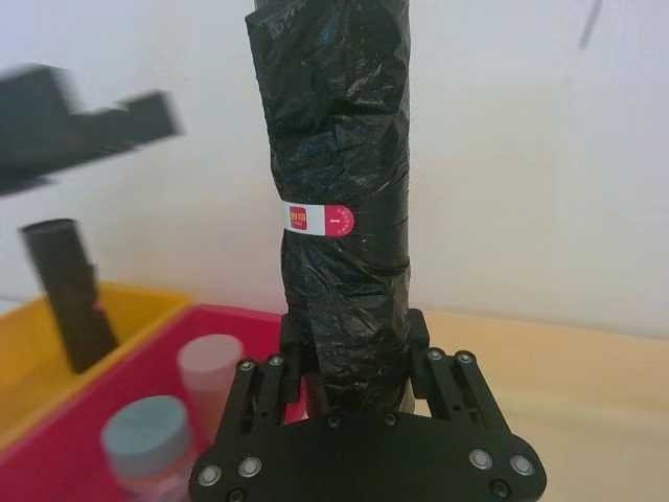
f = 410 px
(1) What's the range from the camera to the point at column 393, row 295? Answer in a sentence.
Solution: The camera sees the point at column 393, row 295 at a depth of 14.0 cm.
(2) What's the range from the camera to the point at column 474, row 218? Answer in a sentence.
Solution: The camera sees the point at column 474, row 218 at a depth of 37.1 cm.
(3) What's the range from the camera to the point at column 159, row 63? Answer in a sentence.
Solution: The camera sees the point at column 159, row 63 at a depth of 39.8 cm.
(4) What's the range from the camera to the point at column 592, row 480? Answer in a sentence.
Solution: The camera sees the point at column 592, row 480 at a depth of 30.5 cm.
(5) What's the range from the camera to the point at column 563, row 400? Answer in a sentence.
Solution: The camera sees the point at column 563, row 400 at a depth of 36.8 cm.
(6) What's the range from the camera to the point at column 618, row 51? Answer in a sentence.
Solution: The camera sees the point at column 618, row 51 at a depth of 28.8 cm.
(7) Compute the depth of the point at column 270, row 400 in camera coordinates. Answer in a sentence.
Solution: The point at column 270, row 400 is at a depth of 13.5 cm.
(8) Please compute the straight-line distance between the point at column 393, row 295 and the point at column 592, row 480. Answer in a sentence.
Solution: distance from the point at column 393, row 295 to the point at column 592, row 480 is roughly 28.5 cm
